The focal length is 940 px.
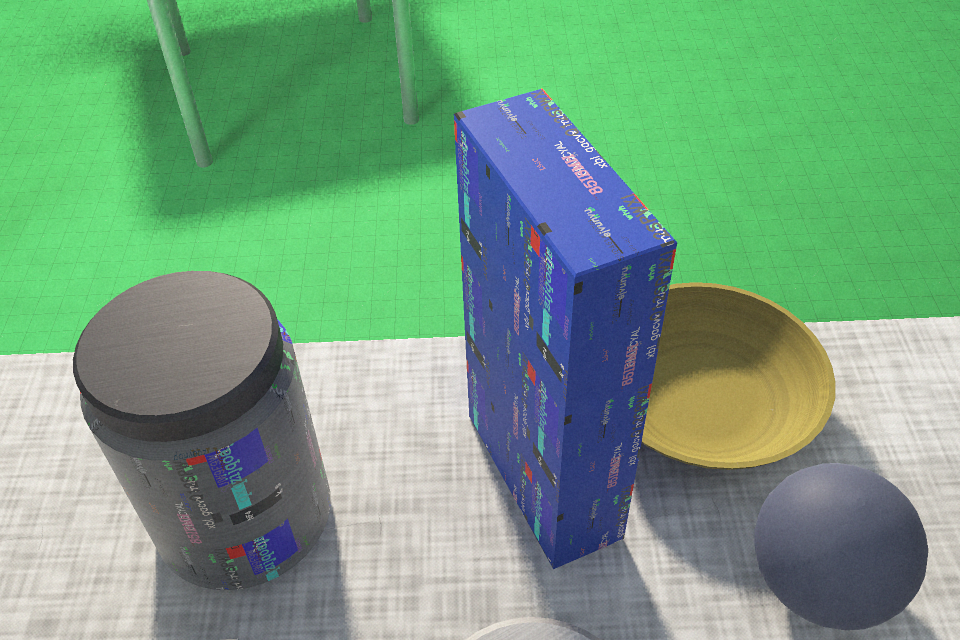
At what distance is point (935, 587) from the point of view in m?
0.410

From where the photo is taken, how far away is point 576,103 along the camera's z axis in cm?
177.1

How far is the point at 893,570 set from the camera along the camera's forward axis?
0.356 meters

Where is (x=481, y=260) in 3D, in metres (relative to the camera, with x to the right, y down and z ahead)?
(0.001, -0.023, 0.368)

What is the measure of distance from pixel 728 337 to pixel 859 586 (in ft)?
0.555

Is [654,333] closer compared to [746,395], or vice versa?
[654,333]

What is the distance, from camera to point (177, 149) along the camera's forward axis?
1.703 m

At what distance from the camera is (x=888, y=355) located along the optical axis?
49.9 centimetres

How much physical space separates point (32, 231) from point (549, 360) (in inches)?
57.40

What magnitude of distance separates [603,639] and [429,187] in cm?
127.7

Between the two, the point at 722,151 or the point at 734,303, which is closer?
the point at 734,303

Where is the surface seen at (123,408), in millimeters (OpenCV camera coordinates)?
(-124, 31, 328)

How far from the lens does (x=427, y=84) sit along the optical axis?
1.824 metres

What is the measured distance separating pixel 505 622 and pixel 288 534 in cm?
10.0

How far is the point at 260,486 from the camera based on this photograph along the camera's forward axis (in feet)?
1.203

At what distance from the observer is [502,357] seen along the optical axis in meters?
0.385

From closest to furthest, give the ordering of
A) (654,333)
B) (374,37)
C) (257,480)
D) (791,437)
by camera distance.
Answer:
1. (654,333)
2. (257,480)
3. (791,437)
4. (374,37)
